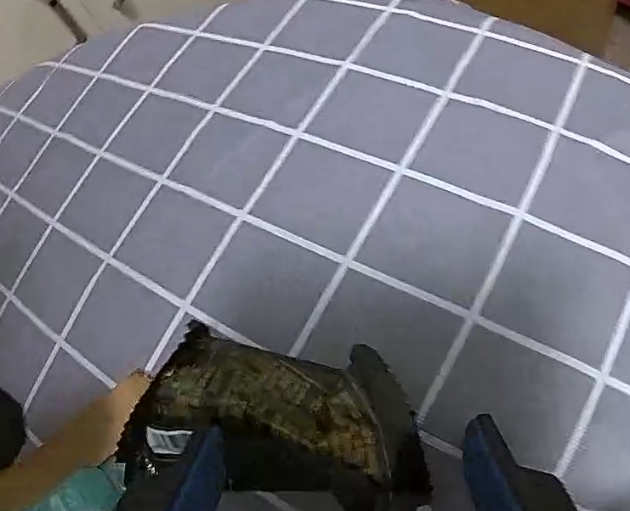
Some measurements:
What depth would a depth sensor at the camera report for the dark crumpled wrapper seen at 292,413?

0.117 m

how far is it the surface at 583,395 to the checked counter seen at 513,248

0.044 m

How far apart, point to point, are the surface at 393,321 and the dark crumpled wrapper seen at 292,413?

0.038 m

